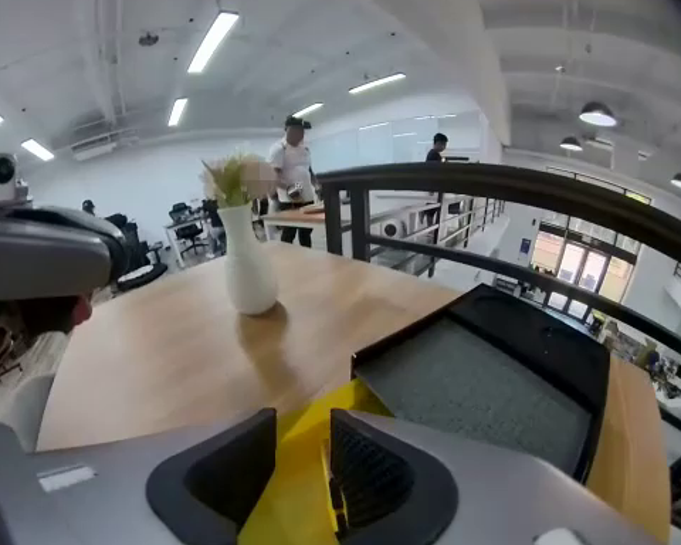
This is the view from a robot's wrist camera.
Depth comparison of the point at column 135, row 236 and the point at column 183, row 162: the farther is the point at column 183, row 162.
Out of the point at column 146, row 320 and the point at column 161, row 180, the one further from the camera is the point at column 161, row 180.
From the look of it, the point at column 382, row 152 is 5.05 meters from the camera.
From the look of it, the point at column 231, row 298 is 0.37 meters from the camera.
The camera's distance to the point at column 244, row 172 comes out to 0.29 meters.
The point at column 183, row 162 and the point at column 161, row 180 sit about 0.72 meters from each other.
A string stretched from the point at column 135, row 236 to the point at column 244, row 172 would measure 2.70 meters.
